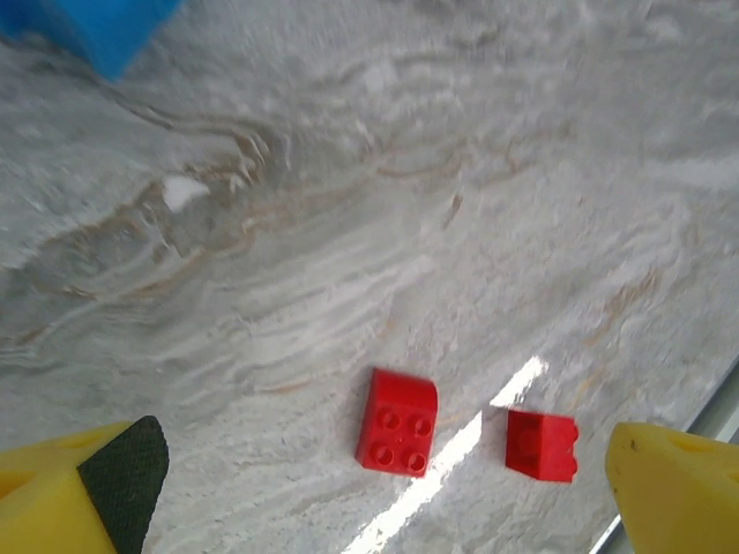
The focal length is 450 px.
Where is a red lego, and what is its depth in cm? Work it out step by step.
Location: (401, 409)
Edges: (389, 471), (409, 377)
Apparent size = √((409 - 389)² + (471 - 377)²) = 96 px
Actual size ≈ 4.6 cm
Depth = focal length · actual size / apparent size = 450 · 4.6 / 96 = 21.6 cm
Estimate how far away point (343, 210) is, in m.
0.250
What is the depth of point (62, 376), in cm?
20.3
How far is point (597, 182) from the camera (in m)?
0.296
